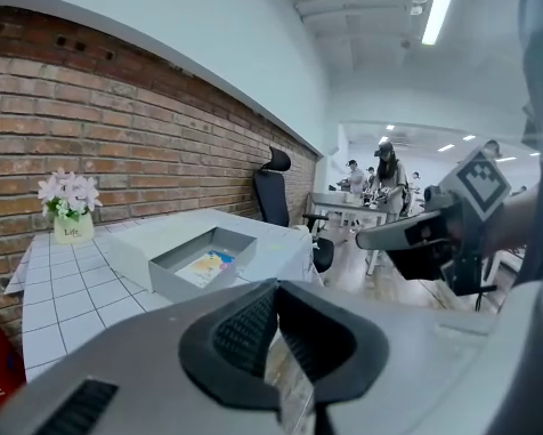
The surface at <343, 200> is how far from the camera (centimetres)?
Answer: About 203 cm.
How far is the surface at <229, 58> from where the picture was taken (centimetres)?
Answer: About 66 cm.
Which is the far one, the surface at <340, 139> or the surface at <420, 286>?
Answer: The surface at <340, 139>.
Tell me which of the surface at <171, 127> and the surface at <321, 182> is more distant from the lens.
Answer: The surface at <321, 182>.
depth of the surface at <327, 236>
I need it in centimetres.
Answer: About 295 cm.
